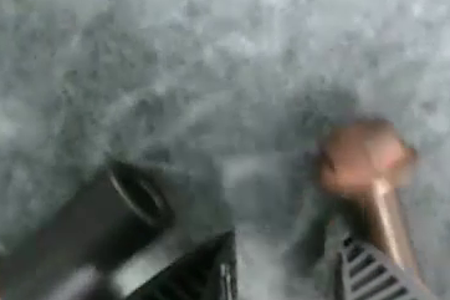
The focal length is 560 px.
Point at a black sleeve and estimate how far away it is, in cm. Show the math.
Location: (82, 235)
Opposite edges: (56, 211), (110, 273)
Span in the image = √((110 − 56)² + (273 − 211)²) = 82 px
Physical span ≈ 1.5 cm
Distance from the camera = focal length × physical span / span in the image = 560 × 1.5 / 82 = 10.2 cm
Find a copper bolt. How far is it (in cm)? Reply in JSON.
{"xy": [367, 159], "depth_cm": 10.9}
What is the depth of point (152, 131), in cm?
11.2
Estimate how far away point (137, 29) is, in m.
0.11
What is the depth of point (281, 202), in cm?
11.6
